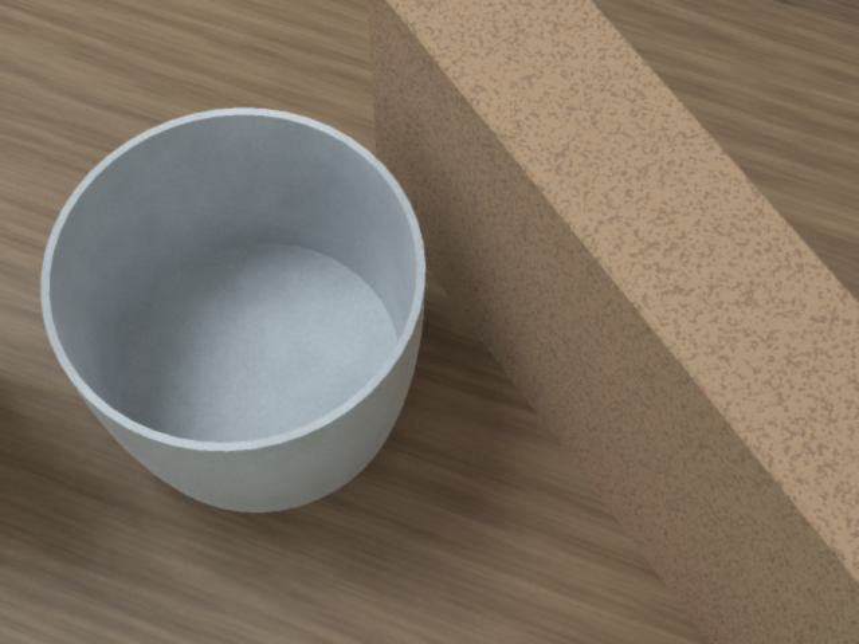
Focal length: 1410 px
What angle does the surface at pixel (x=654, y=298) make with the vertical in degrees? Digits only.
90

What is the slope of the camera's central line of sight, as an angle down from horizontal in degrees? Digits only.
65

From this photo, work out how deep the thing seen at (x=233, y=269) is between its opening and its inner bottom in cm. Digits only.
6.0

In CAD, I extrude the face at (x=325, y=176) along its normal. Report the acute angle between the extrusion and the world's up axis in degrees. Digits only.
87

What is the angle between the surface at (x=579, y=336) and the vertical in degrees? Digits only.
0

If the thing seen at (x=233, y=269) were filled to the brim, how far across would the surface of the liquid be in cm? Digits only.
8.8

